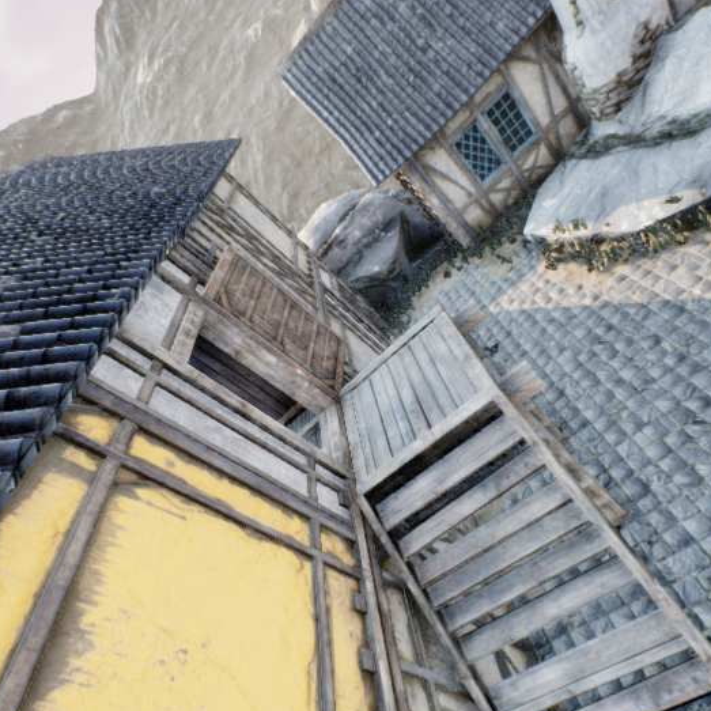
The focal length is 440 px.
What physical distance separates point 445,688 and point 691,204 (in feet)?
25.9

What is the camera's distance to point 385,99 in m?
10.0

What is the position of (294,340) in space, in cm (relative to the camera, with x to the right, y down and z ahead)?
(-82, -18, 572)

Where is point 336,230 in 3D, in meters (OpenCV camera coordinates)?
(-0.59, -3.67, 13.13)

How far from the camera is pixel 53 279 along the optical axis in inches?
124

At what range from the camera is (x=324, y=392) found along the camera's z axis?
576cm

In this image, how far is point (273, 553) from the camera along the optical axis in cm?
316

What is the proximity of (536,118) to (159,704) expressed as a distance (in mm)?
11912

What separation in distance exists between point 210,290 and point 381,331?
7.36 metres

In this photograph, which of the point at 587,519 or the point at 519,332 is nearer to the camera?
the point at 587,519

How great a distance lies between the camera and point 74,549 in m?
2.10

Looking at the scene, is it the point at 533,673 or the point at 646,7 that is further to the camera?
the point at 646,7

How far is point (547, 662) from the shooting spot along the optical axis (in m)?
3.50

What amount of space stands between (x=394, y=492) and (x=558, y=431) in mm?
3322

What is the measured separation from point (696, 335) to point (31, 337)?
24.9ft

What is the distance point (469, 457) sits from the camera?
4000 millimetres

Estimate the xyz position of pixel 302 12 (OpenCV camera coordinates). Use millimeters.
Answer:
(-6460, -40636, 54072)

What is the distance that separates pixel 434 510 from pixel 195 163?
23.1 ft

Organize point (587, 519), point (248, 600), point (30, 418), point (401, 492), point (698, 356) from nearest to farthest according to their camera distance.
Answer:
point (30, 418) → point (248, 600) → point (587, 519) → point (401, 492) → point (698, 356)

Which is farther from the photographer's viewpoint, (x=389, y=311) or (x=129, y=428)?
(x=389, y=311)

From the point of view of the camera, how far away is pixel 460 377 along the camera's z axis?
447cm

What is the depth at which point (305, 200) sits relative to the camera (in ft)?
126

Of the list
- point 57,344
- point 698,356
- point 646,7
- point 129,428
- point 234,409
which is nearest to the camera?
point 57,344
